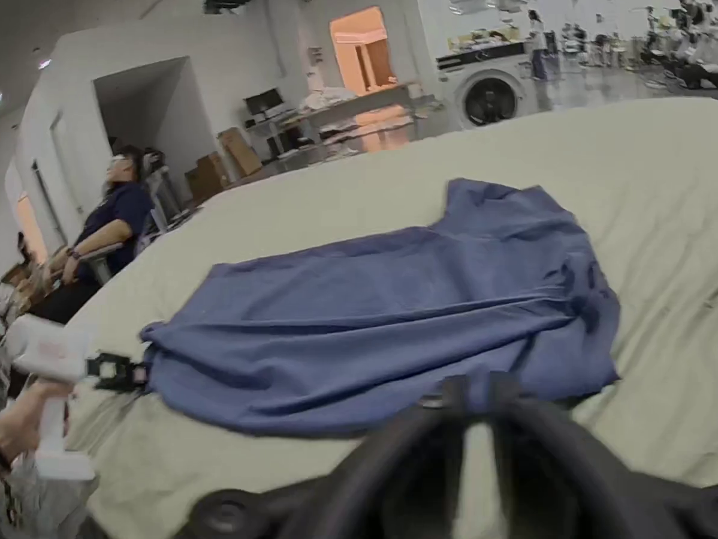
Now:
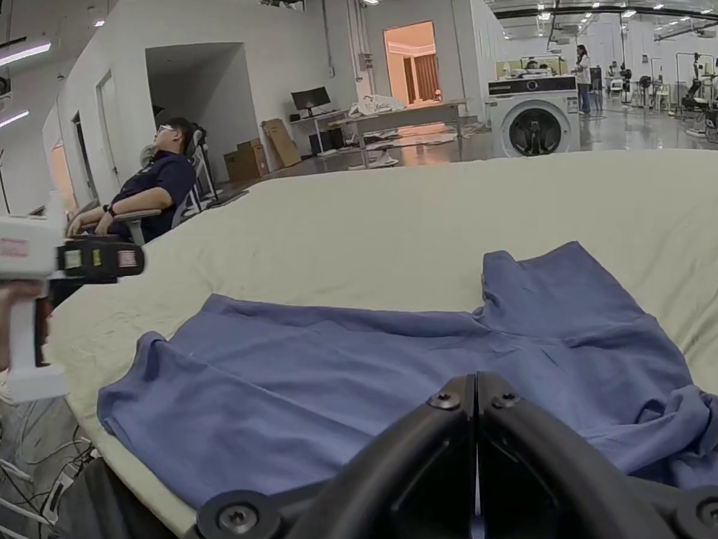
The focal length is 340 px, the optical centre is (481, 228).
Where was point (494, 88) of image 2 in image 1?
[443, 63]
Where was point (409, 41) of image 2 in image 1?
[357, 28]
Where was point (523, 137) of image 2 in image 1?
[479, 108]
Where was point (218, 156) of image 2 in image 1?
[179, 176]
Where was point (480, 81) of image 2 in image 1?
[431, 59]
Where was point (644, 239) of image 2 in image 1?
[602, 198]
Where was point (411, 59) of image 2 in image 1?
[362, 47]
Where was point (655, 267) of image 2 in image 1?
[616, 228]
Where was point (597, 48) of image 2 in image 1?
[549, 12]
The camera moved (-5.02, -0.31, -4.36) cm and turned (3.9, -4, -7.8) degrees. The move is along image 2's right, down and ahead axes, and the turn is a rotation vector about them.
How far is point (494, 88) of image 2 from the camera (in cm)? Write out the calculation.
Same point in image 1: (443, 63)
Lens distortion: too large to triangulate
Depth by eye ~ 211.5 cm
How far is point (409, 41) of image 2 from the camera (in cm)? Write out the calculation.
Same point in image 1: (357, 28)
Lens distortion: too large to triangulate
Depth by eye ~ 664.1 cm
